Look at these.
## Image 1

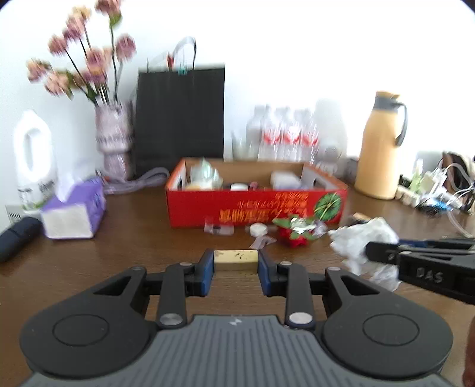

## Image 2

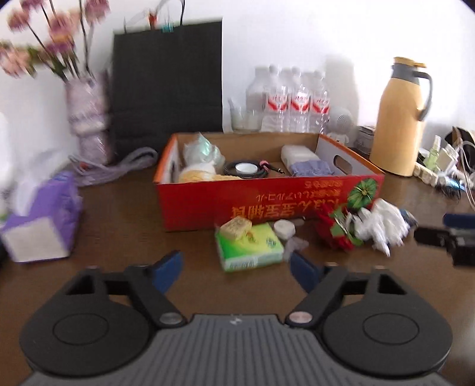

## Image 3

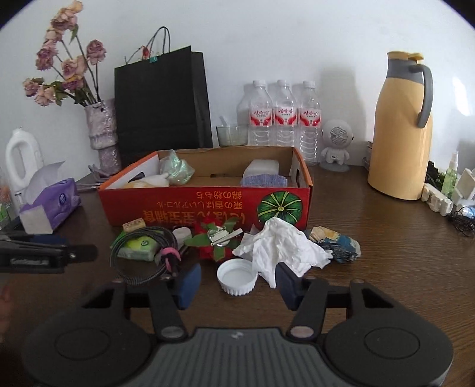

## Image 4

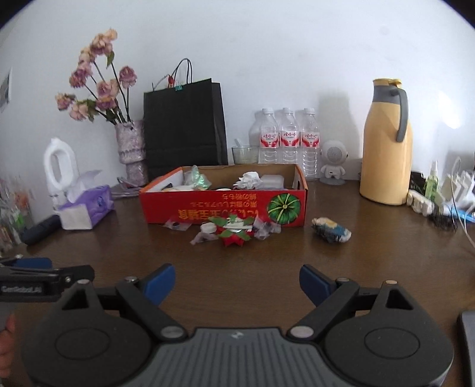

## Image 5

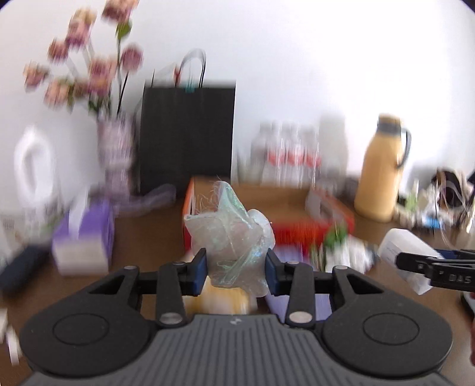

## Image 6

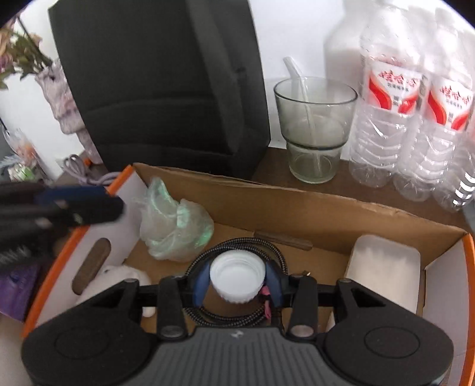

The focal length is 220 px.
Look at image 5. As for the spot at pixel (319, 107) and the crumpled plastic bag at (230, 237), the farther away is the spot at pixel (319, 107).
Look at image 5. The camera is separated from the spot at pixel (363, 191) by 61cm.
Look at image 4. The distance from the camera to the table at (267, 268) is 30cm.
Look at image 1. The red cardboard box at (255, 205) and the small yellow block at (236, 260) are 25cm apart.
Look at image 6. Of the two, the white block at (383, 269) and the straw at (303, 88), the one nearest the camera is the white block.
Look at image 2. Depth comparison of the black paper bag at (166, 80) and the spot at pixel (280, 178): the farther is the black paper bag at (166, 80).
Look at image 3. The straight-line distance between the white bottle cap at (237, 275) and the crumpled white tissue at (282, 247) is 6cm.
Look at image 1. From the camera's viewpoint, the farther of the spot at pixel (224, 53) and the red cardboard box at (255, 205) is the spot at pixel (224, 53).
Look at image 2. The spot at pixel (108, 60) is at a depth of 43cm.
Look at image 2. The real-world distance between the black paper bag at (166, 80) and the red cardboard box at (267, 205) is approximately 35cm.
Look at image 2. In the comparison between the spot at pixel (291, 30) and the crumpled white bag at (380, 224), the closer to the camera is the crumpled white bag at (380, 224).
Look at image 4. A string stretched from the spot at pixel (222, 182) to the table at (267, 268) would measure 37cm.
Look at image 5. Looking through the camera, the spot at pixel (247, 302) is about 25cm away.
